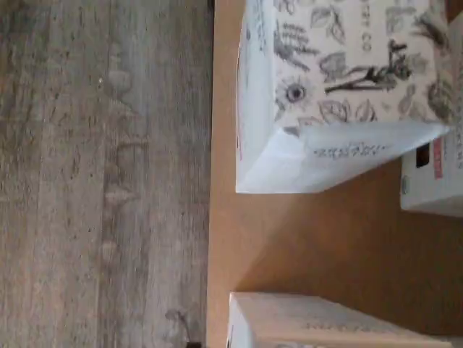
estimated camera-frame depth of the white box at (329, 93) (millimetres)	148
